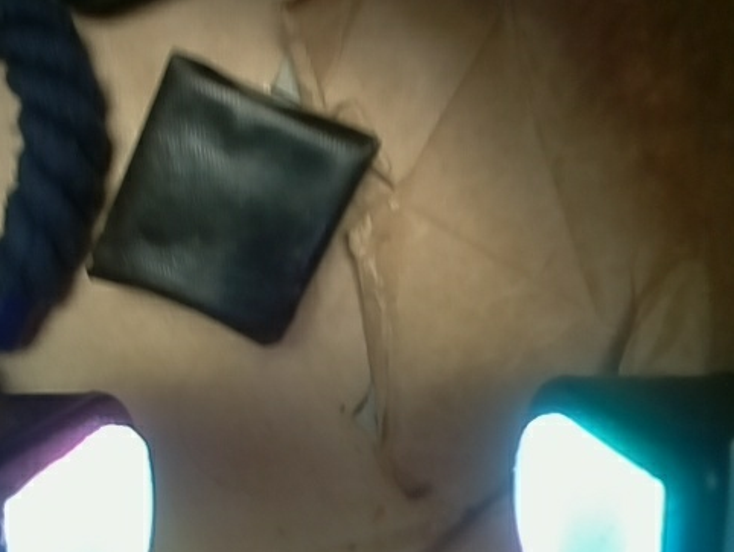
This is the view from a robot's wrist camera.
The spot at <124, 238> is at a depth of 9.3 centimetres.
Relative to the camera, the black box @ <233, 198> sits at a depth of 9.3 centimetres.
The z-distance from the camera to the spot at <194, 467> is 11.3 centimetres.
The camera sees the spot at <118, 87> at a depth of 10.5 centimetres.
